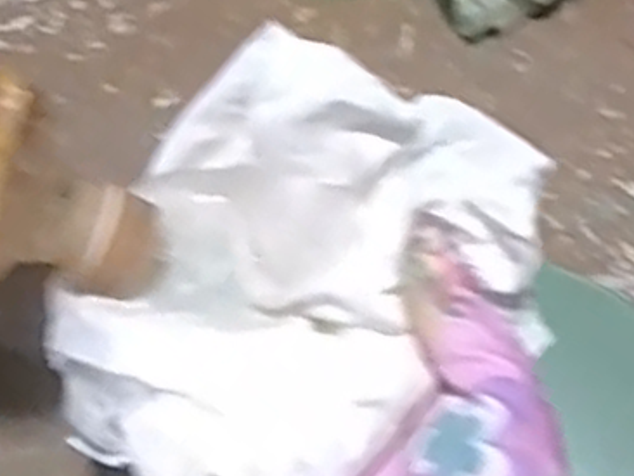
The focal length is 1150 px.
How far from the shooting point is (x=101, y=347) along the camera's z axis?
34.3cm

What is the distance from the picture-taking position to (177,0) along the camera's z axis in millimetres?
518

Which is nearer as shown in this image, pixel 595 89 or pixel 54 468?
pixel 54 468

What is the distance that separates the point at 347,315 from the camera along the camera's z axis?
33.1 cm

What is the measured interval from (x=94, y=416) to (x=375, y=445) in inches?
3.84

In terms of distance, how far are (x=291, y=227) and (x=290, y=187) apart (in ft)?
0.040

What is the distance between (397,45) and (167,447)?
0.813 ft

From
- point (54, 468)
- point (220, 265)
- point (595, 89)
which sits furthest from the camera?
point (595, 89)

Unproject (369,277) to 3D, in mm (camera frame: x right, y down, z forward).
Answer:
(15, 11, 336)

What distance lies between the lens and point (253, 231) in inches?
14.09

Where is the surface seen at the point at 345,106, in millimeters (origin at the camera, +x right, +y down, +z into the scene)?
(8, -38, 327)

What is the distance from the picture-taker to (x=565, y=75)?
1.610 ft

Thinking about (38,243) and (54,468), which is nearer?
(38,243)

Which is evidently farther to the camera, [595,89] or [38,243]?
[595,89]

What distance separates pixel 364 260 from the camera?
0.337 metres

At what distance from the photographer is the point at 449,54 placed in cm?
49.6

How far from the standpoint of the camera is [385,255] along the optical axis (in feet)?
1.109

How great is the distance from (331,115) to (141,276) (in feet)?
0.250

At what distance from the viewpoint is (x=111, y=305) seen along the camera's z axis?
0.352 metres

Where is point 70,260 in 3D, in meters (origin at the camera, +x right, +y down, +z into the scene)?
(-0.072, 0.006, 0.336)

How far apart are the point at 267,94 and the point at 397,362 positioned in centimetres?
8.9

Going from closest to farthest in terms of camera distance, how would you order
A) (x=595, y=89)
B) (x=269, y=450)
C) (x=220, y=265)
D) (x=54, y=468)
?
(x=269, y=450) → (x=220, y=265) → (x=54, y=468) → (x=595, y=89)

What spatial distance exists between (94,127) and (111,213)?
16.1 centimetres
